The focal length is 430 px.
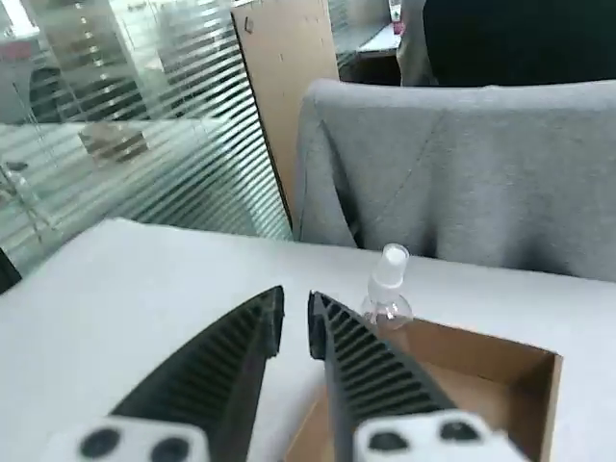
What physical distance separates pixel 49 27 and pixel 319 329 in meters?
0.744

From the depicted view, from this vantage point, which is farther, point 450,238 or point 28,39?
point 28,39

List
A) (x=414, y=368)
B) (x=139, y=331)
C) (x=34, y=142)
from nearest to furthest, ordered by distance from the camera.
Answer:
(x=414, y=368), (x=139, y=331), (x=34, y=142)

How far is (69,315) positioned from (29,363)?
7.3cm

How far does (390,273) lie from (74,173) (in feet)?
2.094

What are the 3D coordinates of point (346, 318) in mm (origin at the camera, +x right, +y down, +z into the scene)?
(8, 23, 117)

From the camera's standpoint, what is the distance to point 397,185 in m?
0.462

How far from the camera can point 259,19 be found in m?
0.815

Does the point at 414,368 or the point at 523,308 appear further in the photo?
the point at 523,308

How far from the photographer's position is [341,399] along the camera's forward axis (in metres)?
0.088

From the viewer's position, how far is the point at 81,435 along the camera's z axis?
71mm

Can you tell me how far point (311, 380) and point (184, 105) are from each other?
0.705 m

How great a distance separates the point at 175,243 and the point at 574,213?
0.494 meters

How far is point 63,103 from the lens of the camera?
2.272 feet

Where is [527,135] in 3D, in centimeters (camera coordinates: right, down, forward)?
(17.9, -8.2, 37.0)

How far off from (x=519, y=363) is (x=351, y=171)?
0.834ft

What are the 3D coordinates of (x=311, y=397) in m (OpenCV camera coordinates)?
(-0.005, 0.146, 0.380)

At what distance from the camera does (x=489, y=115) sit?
375 millimetres

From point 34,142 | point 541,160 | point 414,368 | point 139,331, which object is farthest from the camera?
point 34,142

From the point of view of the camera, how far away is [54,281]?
60.6 cm

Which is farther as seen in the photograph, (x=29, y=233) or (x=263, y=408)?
(x=29, y=233)

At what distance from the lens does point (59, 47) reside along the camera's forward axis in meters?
0.668

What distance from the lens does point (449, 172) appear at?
42.1 cm
